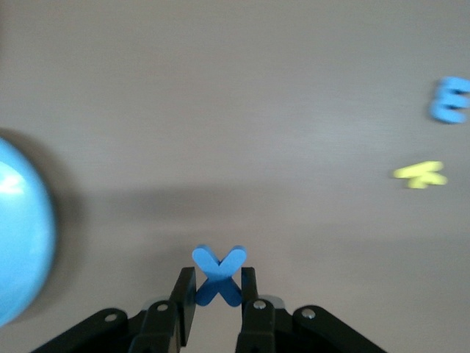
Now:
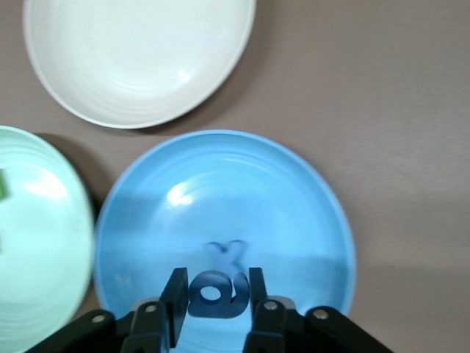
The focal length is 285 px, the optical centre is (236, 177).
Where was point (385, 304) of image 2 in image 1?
[93, 251]
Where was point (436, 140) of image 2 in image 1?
[120, 113]
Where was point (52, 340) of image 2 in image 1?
on the gripper
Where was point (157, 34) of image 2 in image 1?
out of view
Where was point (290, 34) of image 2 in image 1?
out of view
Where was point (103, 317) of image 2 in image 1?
on the gripper
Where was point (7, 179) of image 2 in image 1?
out of view
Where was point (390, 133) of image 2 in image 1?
[85, 110]
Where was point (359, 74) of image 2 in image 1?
[57, 60]
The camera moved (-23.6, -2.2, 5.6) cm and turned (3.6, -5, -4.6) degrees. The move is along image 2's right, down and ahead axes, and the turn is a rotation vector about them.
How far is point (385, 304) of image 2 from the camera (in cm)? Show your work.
Match in image 1: (93, 251)
Lens distortion: small
Corrected for the turn = (93, 251) rotated by (-3.6, 5, 4.6) degrees = (115, 257)
Disparity in x = 115 - 385 = -270 px
Pixels from centre = 115 - 236 = -121 px
Depth = (focal length × move right - pixels from centre × move ahead) / disparity = (285 × (-23.6) - (-121) × 5.6) / (-270) = (-6726 - (-677.6)) / (-270) = -6048.4 / (-270) = 22.4 cm
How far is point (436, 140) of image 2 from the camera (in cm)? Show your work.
Match in image 1: (120, 113)
Lens distortion: small
Corrected for the turn = (120, 113) rotated by (-3.6, 5, 4.6) degrees = (154, 125)
Disparity in x = 154 - 436 = -282 px
Pixels from centre = 154 - 236 = -82 px
Depth = (focal length × move right - pixels from centre × move ahead) / disparity = (285 × (-23.6) - (-82) × 5.6) / (-282) = (-6726 - (-459.2)) / (-282) = -6266.8 / (-282) = 22.2 cm
